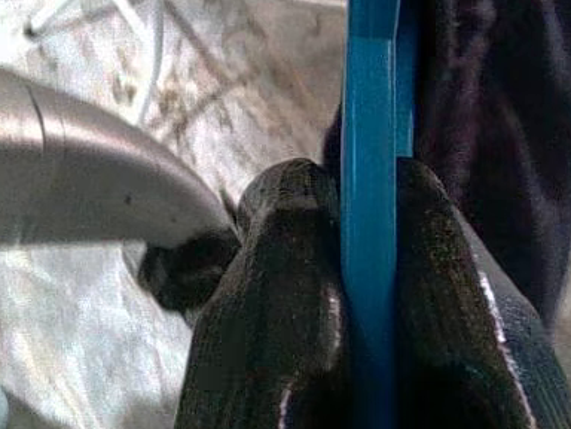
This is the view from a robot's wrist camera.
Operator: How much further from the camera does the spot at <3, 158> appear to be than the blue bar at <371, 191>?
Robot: 23.5 centimetres
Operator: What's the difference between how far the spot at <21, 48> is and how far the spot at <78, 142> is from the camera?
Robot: 94.7 centimetres
